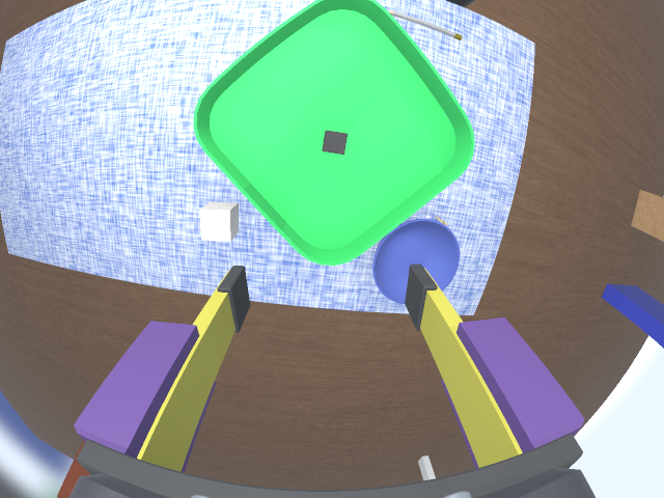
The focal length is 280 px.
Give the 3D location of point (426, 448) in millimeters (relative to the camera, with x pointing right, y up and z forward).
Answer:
(788, -1657, 1836)

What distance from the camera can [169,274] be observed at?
0.419 meters

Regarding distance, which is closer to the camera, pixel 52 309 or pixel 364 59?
pixel 364 59

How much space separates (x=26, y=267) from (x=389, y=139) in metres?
2.144

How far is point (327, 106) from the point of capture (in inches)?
13.44

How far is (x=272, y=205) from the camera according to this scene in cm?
38.7

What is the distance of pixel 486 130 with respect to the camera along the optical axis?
1.195 feet

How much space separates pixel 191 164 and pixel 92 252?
27.8 centimetres

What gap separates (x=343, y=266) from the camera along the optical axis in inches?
17.05

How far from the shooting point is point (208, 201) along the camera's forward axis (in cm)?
38.1

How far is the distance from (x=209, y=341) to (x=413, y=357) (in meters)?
1.489

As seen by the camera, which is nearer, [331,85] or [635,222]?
[331,85]

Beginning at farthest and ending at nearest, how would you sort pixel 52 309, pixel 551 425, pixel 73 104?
pixel 52 309 → pixel 73 104 → pixel 551 425

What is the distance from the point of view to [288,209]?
391 mm

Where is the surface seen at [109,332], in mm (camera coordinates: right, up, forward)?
(-1281, -481, 1217)

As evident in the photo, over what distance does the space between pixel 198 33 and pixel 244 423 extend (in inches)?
76.64

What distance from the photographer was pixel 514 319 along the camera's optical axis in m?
1.350
